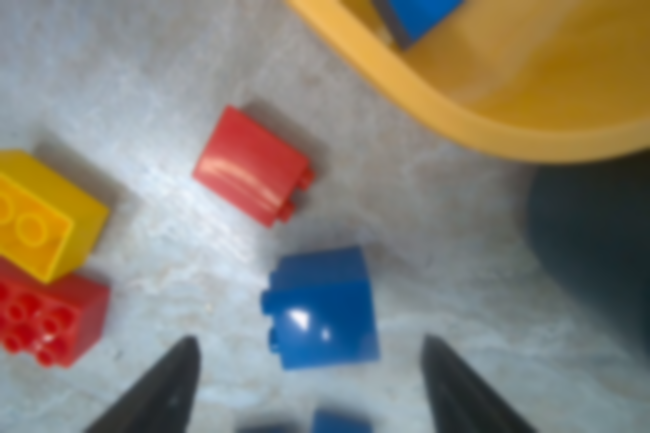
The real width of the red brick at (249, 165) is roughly 38 millimetres.
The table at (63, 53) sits 124 millimetres from the camera.
